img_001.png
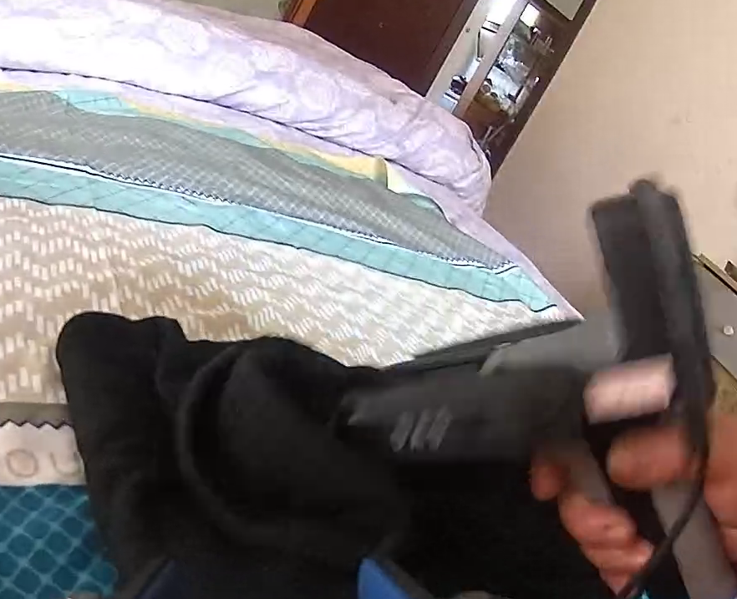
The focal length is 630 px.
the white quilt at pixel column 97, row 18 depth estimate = 0.95 metres
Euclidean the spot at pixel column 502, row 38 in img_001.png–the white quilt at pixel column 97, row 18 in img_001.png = 2.37 metres
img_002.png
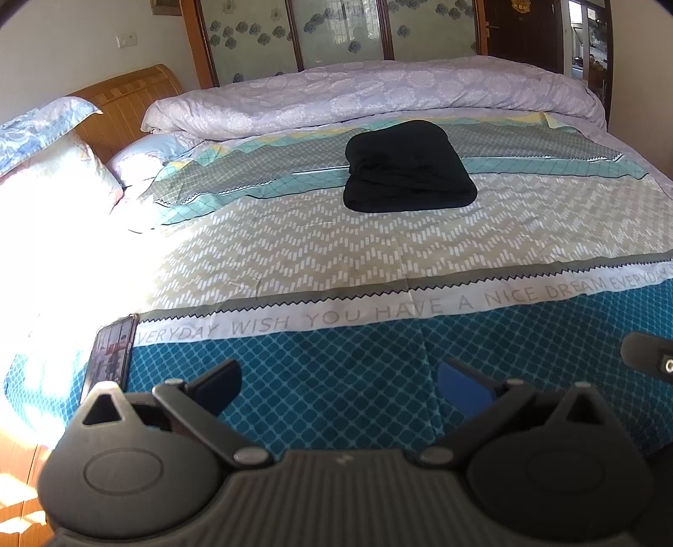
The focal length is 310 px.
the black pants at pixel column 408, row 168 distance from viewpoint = 0.41 metres
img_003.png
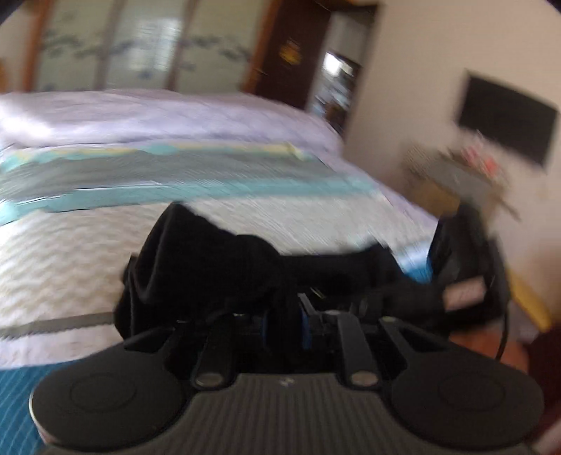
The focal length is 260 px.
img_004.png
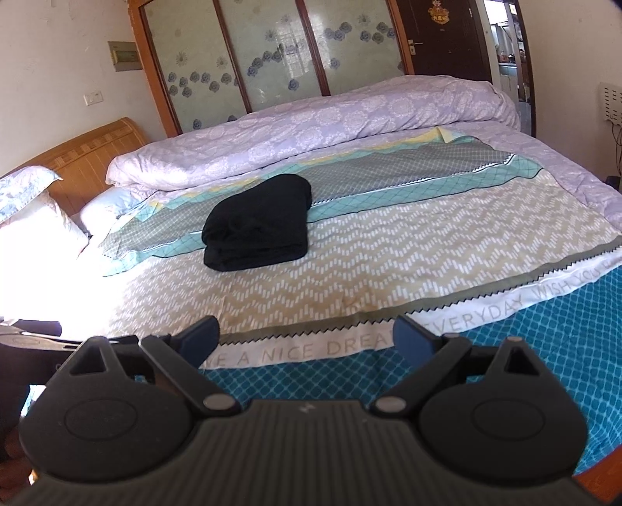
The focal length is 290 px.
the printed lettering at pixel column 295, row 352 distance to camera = 0.32 metres
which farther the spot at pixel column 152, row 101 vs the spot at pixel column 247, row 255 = the spot at pixel column 152, row 101
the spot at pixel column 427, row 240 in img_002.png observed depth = 0.38 metres
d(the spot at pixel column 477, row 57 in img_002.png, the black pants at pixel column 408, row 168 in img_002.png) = 1.38 metres
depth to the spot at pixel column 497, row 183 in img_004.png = 0.51 metres
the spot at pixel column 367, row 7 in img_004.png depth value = 1.53 metres
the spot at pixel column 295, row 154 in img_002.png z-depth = 0.68 metres
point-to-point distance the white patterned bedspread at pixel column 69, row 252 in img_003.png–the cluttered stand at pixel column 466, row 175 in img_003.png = 1.43 metres
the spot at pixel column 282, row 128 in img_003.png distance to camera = 1.12 metres
